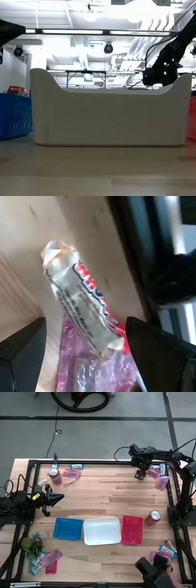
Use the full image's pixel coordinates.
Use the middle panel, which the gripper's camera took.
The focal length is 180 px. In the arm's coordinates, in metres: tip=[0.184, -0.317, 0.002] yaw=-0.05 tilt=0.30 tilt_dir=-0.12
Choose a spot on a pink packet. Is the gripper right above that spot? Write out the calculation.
Pink packet: at (87, 365)
Going straight down, the gripper lands at: (89, 324)
Gap right in the picture ≈ 0.003 m
Gap up in the picture ≈ -0.038 m
Picture right, in the arm's axes = (cos(yaw), sin(yaw)) = (cos(-0.05), sin(-0.05)) = (0.999, -0.050)
Picture up, in the arm's axes = (-sin(yaw), cos(yaw)) = (0.050, 0.999)
Move = gap right × picture right + gap up × picture up = 0.003 × (0.999, -0.050) + (-0.038) × (0.050, 0.999) = (0.001, -0.038) m
New position = tip + move = (0.184, -0.317) + (0.001, -0.038) = (0.185, -0.355) m
Length of the move = √(0.001² + (-0.038)²) = 0.038 m
Lined up (within 0.02 m)? 0.038 ≥ 0.02, so no
